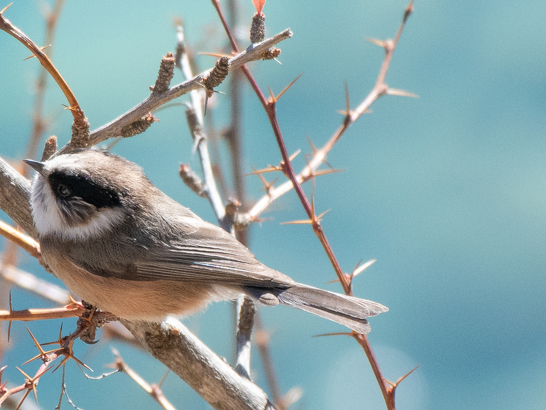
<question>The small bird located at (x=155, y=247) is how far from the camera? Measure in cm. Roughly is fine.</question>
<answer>22</answer>
